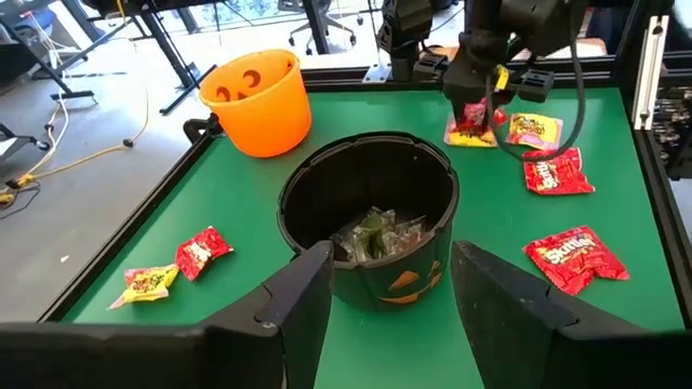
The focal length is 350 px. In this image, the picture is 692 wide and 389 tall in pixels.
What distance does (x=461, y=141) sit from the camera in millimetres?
541

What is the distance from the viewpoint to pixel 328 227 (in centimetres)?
42.9

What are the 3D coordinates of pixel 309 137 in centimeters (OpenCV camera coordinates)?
(-7.3, -11.1, 64.5)

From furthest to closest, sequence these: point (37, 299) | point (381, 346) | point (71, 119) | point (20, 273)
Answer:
point (71, 119) > point (20, 273) > point (37, 299) > point (381, 346)

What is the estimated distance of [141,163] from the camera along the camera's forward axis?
2.327m

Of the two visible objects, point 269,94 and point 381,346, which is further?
point 269,94

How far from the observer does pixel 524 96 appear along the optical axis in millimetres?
433

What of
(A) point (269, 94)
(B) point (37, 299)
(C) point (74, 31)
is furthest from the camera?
(C) point (74, 31)

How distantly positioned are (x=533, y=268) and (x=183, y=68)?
126.02 inches

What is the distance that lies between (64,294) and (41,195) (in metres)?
2.494

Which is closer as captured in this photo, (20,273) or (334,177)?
(334,177)

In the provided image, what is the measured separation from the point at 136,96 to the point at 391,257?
11.617 ft

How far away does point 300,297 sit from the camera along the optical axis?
0.071 meters

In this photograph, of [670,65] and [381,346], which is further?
[670,65]

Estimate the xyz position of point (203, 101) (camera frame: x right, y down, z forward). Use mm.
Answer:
(-227, -151, 544)

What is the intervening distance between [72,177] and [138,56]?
1.889 metres

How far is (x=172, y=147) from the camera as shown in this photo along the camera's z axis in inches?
93.74

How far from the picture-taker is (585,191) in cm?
43.2

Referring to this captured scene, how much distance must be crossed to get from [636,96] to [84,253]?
230.5 cm

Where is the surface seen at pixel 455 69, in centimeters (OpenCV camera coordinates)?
(13.2, -15.9, 43.2)

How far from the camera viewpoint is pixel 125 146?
8.318ft

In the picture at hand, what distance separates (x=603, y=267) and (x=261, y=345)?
41.6 centimetres

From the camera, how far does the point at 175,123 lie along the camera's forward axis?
260.1 cm
